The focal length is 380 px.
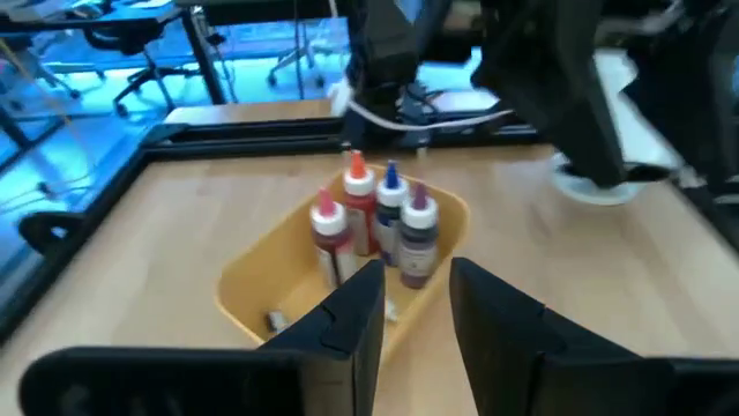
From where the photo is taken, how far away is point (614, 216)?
0.417m

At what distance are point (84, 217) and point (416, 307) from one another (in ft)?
1.345

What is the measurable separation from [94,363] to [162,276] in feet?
1.372

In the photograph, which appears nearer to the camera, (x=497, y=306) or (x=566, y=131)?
(x=497, y=306)

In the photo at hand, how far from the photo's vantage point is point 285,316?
0.347 m

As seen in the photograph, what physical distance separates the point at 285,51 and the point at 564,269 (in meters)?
2.989

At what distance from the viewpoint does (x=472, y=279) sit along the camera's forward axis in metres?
0.089

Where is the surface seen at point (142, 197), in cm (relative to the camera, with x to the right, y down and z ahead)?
(-31.1, -2.0, 50.1)

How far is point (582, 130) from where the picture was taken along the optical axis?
0.511ft

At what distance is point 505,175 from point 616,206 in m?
0.129

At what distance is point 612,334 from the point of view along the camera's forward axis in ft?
1.039

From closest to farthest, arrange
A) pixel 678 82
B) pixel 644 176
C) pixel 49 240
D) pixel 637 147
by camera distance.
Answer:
pixel 678 82 → pixel 637 147 → pixel 644 176 → pixel 49 240

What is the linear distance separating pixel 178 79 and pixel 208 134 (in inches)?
102.67

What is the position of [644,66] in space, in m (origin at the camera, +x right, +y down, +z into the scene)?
(0.147, -0.078, 0.200)

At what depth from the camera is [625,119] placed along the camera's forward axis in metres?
0.348

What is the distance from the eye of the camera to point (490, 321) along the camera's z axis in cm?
7.5

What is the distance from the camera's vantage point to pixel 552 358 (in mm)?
55

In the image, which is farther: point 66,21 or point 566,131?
point 66,21

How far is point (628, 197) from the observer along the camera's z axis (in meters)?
0.430

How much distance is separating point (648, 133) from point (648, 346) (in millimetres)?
190

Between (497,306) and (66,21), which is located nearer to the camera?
(497,306)

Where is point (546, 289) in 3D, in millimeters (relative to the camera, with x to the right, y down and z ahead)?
(165, 74, 354)

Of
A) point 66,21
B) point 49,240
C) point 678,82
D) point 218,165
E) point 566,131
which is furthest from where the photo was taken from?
point 66,21
